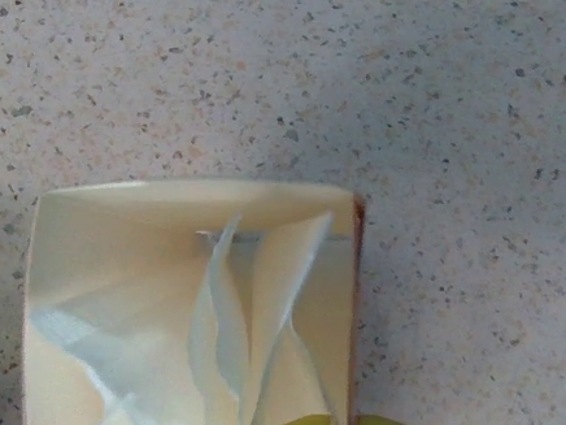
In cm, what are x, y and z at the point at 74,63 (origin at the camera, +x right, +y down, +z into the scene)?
(-7.8, -5.6, 20.4)

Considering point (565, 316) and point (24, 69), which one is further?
point (24, 69)

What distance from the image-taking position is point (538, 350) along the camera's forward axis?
7.05 inches

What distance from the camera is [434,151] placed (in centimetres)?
19.0

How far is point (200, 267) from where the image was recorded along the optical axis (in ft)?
0.65

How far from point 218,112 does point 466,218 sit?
102mm

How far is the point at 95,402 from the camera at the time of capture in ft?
0.63

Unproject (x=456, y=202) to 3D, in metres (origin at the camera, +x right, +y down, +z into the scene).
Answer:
(0.065, -0.004, 0.187)

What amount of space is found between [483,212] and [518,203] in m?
0.01

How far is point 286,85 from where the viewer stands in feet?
0.65

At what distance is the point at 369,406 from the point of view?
0.18 m

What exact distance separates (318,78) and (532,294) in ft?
0.38

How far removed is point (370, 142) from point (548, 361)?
0.11 meters

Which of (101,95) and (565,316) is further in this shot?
(101,95)

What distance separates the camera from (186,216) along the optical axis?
19.9 cm

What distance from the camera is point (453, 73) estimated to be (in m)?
0.19

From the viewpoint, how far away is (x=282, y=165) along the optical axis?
0.635ft

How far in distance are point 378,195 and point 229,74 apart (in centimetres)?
7.2

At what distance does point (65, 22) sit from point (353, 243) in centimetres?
13.7

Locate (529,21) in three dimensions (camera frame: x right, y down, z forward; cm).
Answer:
(9.5, -7.4, 19.2)

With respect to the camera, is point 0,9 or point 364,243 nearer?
point 364,243
